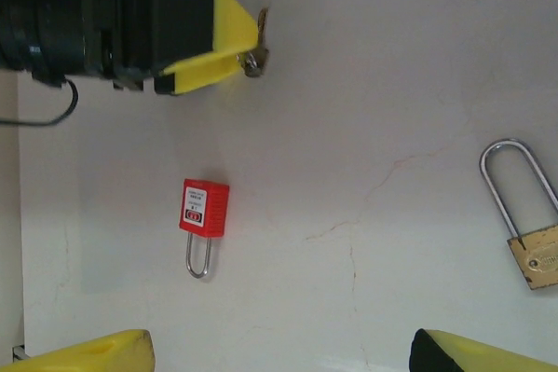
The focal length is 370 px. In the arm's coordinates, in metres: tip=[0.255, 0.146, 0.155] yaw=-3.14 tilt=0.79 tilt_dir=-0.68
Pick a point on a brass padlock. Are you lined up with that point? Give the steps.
Brass padlock: pixel (541, 254)
Where the gripper would land, going straight down: (440, 277)
Error right in the picture ≈ 0.048 m
Error up in the picture ≈ 0.018 m
Picture right, in the arm's axes = (cos(yaw), sin(yaw)) = (cos(-3.14), sin(-3.14)) = (-1.000, -0.002)
Picture up, in the arm's axes = (-sin(yaw), cos(yaw)) = (0.002, -1.000)
Move = error right × picture right + error up × picture up = 0.048 × (-1.000, -0.002) + 0.018 × (0.002, -1.000) = (-0.048, -0.018) m
Target = tip + move = (0.255, 0.146) + (-0.048, -0.018) = (0.207, 0.128) m
Length of the move = √((-0.048)² + (-0.018)²) = 0.051 m
Lined up (within 0.02 m)? 0.051 ≥ 0.02, so no
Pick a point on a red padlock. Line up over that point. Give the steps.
Red padlock: pixel (205, 208)
Where the gripper would land, going straight down: (440, 277)
Error right in the picture ≈ -0.179 m
Error up in the picture ≈ 0.040 m
Picture right, in the arm's axes = (cos(yaw), sin(yaw)) = (cos(-3.14), sin(-3.14)) = (-1.000, -0.002)
Picture up, in the arm's axes = (-sin(yaw), cos(yaw)) = (0.002, -1.000)
Move = error right × picture right + error up × picture up = -0.179 × (-1.000, -0.002) + 0.040 × (0.002, -1.000) = (0.179, -0.040) m
Target = tip + move = (0.255, 0.146) + (0.179, -0.040) = (0.434, 0.106) m
Length of the move = √(0.179² + (-0.040)²) = 0.183 m
Lined up before moving (within 0.02 m)? 0.183 ≥ 0.02, so no
